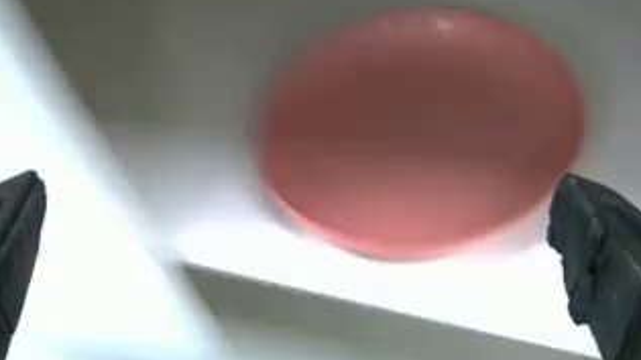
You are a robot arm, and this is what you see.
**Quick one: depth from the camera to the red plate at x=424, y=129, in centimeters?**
34.6cm

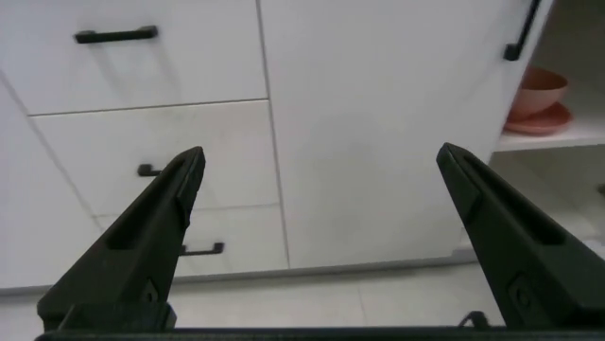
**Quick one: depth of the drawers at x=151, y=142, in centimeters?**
51.9cm

